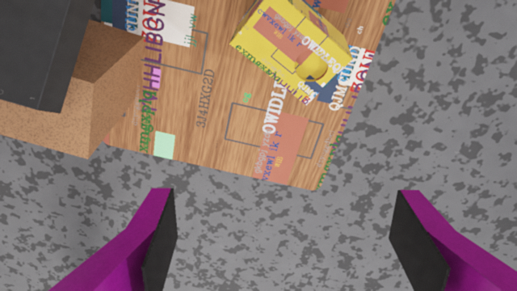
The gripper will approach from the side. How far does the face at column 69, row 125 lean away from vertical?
90 deg
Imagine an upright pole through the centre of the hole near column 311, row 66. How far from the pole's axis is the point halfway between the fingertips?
1.7cm
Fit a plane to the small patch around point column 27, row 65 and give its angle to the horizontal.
33 deg
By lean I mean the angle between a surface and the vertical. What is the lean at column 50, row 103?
0 deg
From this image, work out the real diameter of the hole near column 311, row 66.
2.2cm
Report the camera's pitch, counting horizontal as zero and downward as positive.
57 deg
